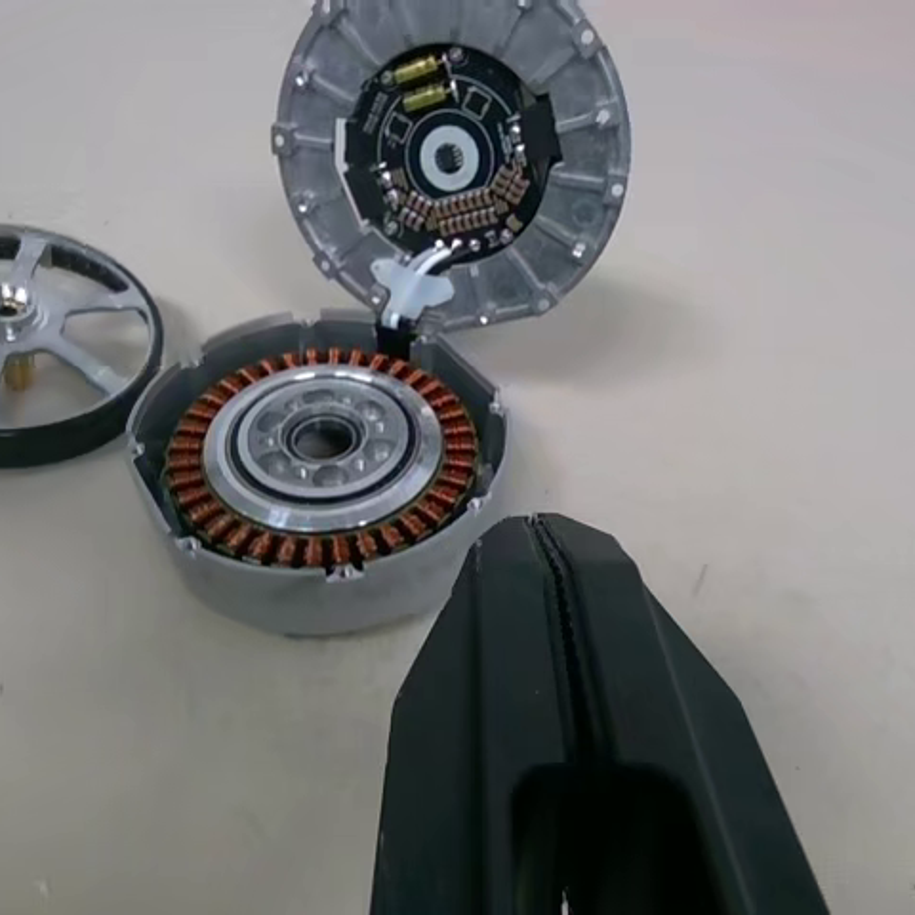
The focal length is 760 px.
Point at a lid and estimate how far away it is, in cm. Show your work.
Position in the image: (448, 142)
Edge pixels: (281, 165), (628, 165)
Apparent span = 628 - 281 = 347 px
True span: about 9.4 cm
Depth = focal length * true span / apparent span = 760 * 9.4 / 347 = 20.6 cm
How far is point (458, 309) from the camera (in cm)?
21.8
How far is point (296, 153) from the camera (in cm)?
20.7
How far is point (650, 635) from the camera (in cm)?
6.9
